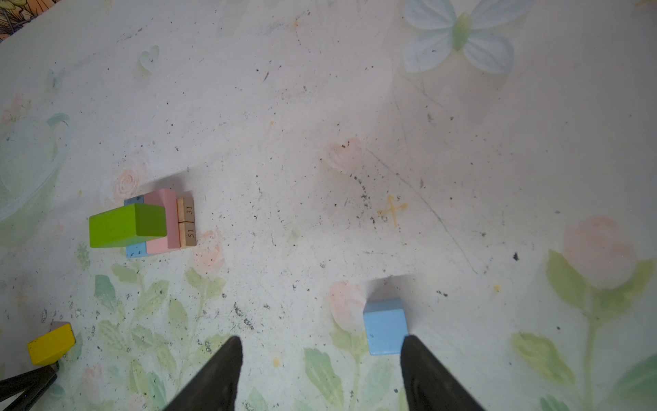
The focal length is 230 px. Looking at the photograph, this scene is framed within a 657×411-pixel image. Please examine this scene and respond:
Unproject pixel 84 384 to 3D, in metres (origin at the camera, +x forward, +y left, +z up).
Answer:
(0.289, 0.300, -0.196)

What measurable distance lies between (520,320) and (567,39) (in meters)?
0.20

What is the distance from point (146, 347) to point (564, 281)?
40.3 centimetres

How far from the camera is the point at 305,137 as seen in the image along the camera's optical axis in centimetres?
23.2

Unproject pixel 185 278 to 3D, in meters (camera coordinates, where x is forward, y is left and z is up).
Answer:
(0.258, 0.152, -0.064)

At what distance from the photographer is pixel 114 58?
322 mm

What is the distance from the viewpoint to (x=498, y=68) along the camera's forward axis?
0.19m

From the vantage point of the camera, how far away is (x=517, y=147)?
0.18 meters

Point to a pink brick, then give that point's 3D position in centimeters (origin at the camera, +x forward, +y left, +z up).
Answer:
(172, 229), at (24.0, 15.5, -1.2)

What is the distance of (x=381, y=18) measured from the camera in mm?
219

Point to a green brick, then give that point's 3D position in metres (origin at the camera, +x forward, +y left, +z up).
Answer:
(126, 224), at (0.208, 0.176, -0.006)

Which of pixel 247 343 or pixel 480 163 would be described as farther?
pixel 247 343

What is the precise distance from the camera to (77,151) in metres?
0.33

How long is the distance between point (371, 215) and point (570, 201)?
0.14 metres

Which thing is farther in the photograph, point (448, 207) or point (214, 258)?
point (214, 258)

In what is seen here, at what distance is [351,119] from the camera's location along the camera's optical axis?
0.22 m

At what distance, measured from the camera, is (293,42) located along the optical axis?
244 mm

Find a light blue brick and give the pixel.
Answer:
[137,249]

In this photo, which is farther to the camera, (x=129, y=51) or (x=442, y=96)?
(x=129, y=51)

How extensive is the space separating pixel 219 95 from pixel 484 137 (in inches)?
10.68
